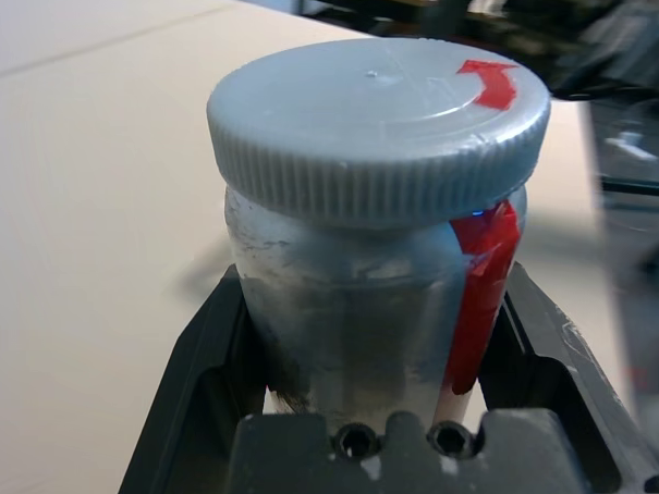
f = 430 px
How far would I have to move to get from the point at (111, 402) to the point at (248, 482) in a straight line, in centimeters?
17.9 centimeters
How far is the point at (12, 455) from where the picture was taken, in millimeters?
179 millimeters
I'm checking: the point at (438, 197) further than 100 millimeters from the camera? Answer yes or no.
no
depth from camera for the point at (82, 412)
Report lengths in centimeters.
19.6 centimeters
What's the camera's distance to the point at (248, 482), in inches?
2.2 inches
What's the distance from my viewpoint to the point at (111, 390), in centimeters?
20.6 centimeters
